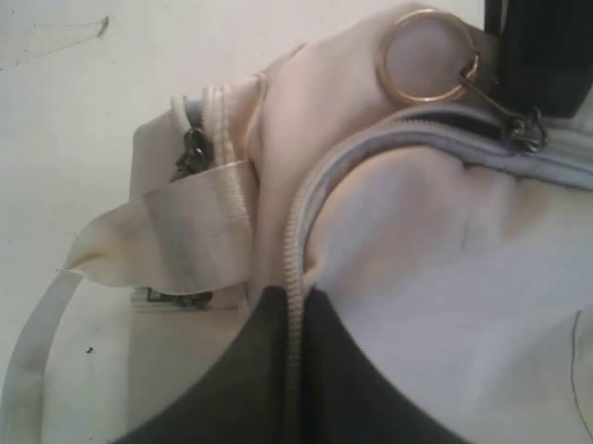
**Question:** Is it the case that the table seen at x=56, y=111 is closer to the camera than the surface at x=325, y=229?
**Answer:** nope

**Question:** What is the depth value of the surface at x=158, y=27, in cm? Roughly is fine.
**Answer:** 32 cm

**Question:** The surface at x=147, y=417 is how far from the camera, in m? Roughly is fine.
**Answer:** 0.25 m

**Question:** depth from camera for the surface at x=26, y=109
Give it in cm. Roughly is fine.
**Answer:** 28 cm

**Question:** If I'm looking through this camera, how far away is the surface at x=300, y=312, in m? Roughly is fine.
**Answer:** 0.10 m

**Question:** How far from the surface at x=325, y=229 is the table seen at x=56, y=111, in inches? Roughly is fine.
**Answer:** 9 in

